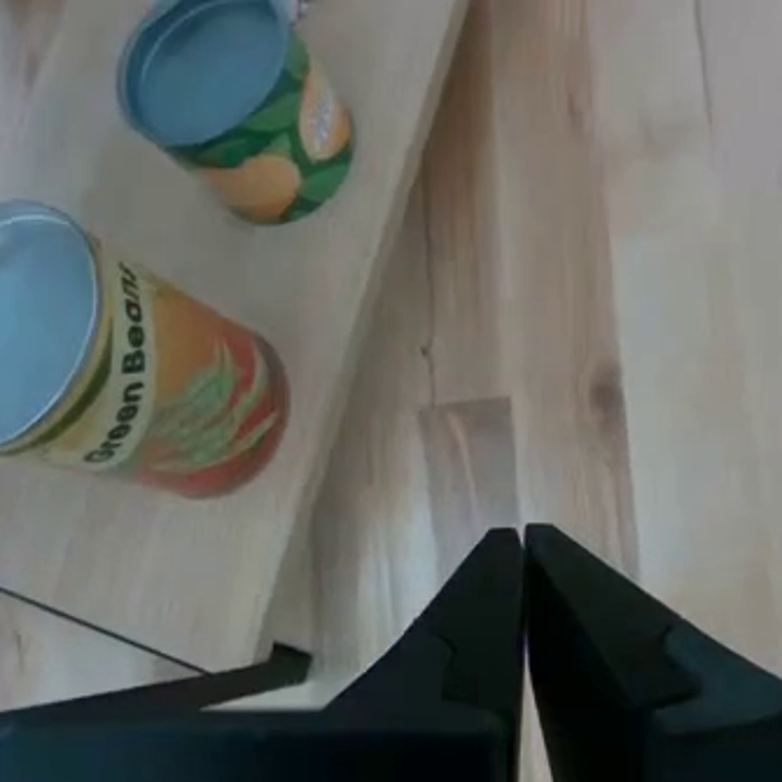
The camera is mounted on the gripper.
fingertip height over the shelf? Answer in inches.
I'd estimate 5.2 inches.
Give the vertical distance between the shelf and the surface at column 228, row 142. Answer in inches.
Its height is 2.1 inches.
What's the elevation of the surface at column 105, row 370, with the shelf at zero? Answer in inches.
It's 3.5 inches up.
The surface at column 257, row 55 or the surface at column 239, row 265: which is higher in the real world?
The surface at column 257, row 55 is higher.
